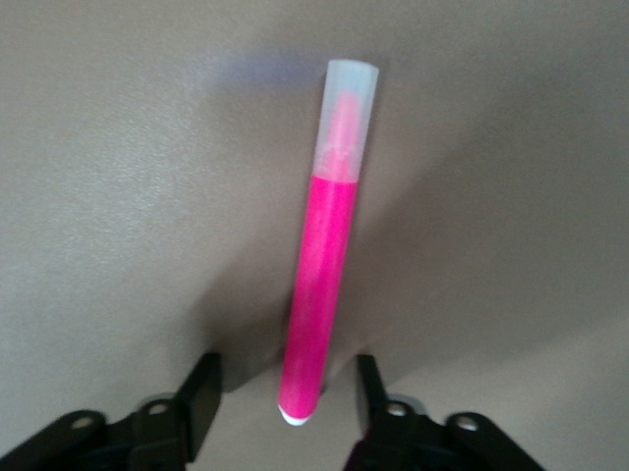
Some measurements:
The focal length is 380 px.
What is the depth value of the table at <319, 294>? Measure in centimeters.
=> 13.2 cm
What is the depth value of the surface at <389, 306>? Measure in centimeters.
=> 14.6 cm
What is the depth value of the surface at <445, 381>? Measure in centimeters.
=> 15.6 cm
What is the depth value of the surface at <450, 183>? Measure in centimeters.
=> 13.2 cm
